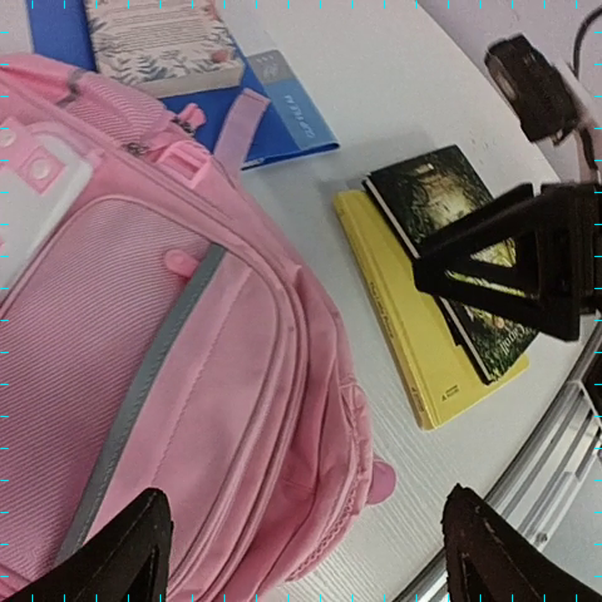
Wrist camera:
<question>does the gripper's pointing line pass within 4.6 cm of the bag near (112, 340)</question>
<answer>no</answer>
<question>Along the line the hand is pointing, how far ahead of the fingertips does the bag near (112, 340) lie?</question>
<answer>about 11.5 cm</answer>
